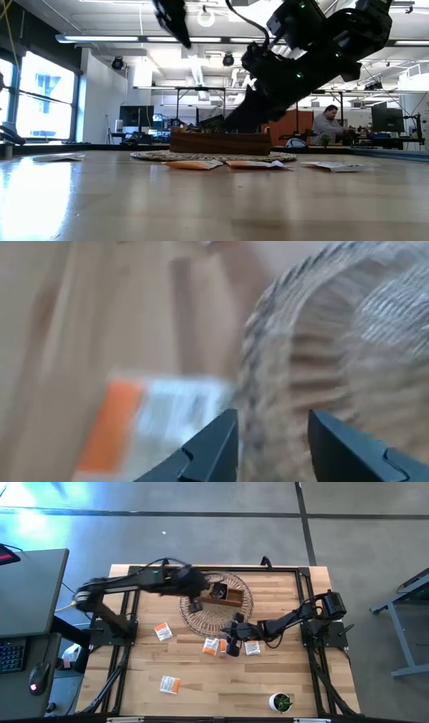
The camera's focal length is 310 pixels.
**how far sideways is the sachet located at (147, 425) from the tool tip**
left by 65 mm

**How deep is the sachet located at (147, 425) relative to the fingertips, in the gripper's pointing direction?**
50 mm

